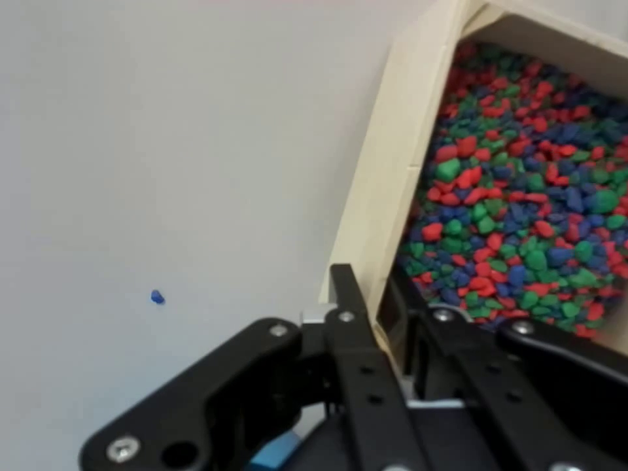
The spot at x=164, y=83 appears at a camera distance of 0.215 meters.
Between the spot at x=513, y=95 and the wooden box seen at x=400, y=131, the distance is 0.063 meters.
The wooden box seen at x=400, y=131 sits 0.175 meters from the camera.
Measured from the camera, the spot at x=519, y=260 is 0.220 meters away.
